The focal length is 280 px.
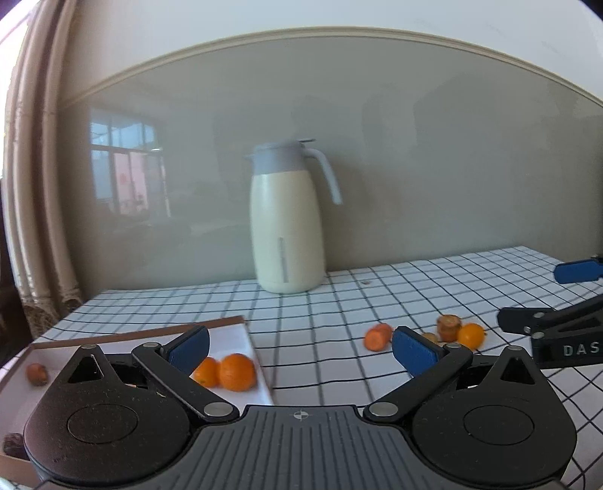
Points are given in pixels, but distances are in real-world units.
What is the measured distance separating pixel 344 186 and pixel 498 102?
0.507m

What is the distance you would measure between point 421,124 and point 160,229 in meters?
0.637

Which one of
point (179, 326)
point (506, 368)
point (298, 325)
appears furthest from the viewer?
point (298, 325)

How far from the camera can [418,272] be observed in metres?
0.534

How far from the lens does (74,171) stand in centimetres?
53.8

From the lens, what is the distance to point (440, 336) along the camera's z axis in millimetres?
305

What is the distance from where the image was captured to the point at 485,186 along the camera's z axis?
0.577 m

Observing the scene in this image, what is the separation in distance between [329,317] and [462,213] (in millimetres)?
440

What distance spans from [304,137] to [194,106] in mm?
257

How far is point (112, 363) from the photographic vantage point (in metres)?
0.080

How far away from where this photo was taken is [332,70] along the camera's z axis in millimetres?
511

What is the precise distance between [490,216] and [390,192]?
11.47 inches

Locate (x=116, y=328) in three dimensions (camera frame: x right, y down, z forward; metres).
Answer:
(-0.320, 0.118, 0.402)

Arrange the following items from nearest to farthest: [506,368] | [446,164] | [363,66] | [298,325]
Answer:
[506,368]
[298,325]
[363,66]
[446,164]

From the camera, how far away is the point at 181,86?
0.509 metres

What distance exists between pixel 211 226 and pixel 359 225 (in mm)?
318

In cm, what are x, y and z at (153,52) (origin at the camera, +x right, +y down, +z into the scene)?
(-36.7, -51.6, 48.4)

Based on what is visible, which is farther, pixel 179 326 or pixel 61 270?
pixel 61 270

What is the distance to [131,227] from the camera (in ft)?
1.904

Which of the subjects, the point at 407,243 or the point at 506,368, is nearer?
the point at 506,368

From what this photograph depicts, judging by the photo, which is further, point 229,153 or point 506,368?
point 229,153

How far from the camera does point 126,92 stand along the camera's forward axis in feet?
1.644

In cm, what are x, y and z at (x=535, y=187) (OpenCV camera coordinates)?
(66.6, -20.8, 57.6)
